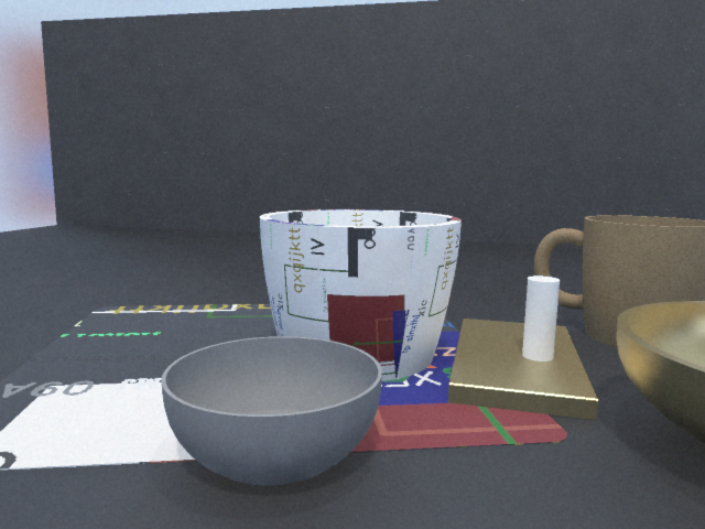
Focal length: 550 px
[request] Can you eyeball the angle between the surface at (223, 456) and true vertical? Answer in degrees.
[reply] Roughly 20 degrees
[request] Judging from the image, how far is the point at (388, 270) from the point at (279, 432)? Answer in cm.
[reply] Roughly 11 centimetres
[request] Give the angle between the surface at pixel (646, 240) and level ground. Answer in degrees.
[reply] Roughly 89 degrees
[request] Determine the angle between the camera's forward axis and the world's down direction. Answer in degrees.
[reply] Roughly 80 degrees
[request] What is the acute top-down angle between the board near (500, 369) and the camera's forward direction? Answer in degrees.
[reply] Roughly 14 degrees
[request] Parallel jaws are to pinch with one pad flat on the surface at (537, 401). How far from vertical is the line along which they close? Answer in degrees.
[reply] Roughly 90 degrees
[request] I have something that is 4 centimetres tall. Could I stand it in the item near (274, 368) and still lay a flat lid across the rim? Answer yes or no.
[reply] No
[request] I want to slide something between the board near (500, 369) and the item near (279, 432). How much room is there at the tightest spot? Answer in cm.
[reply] Roughly 5 centimetres
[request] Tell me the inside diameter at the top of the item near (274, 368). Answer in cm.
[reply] Roughly 8 centimetres
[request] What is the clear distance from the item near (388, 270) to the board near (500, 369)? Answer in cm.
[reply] Roughly 1 centimetre
